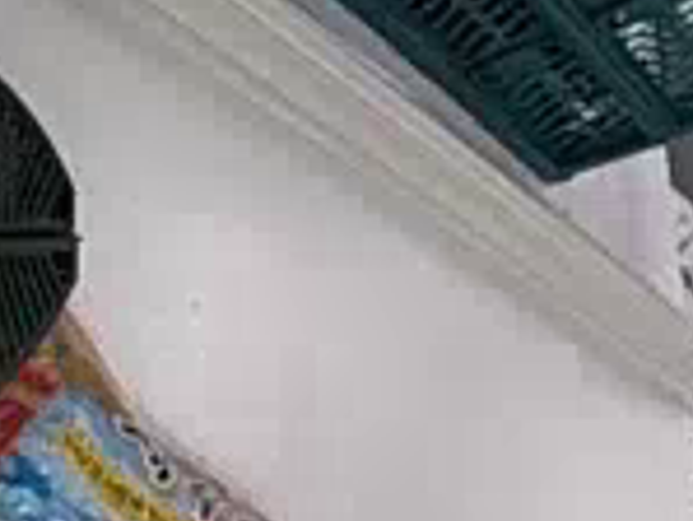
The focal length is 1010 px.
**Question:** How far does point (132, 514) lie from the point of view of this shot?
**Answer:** approximately 22 centimeters

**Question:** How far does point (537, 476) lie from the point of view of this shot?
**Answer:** approximately 43 centimeters

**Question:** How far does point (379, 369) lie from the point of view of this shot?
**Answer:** approximately 37 centimeters

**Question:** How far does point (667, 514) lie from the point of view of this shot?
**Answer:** approximately 51 centimeters

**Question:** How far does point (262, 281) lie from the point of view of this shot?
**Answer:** approximately 33 centimeters

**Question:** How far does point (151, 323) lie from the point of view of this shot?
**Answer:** approximately 29 centimeters

